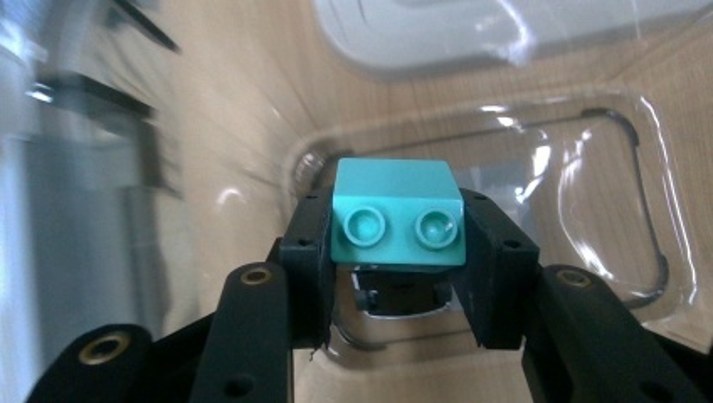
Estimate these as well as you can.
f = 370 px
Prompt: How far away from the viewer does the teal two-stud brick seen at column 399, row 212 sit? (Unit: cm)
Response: 9.8

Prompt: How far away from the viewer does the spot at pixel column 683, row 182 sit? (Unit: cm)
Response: 18.8

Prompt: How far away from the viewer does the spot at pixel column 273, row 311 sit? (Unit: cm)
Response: 6.4

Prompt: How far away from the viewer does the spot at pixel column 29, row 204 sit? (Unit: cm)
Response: 8.3

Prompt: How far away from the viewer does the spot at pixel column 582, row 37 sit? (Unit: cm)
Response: 19.2

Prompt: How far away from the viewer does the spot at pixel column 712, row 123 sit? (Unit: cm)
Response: 19.0

